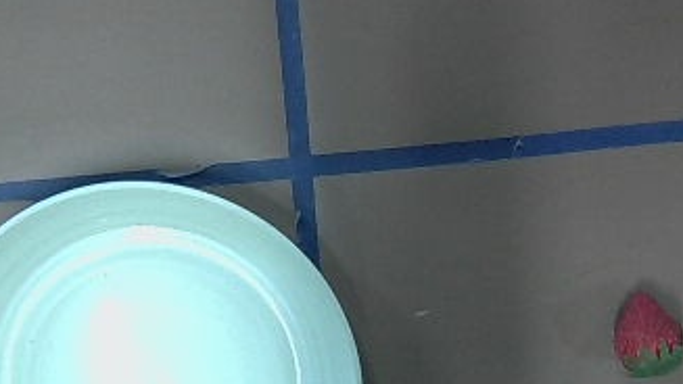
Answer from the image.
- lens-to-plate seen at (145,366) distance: 459 millimeters
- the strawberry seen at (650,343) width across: 36 millimeters
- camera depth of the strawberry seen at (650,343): 445 millimeters
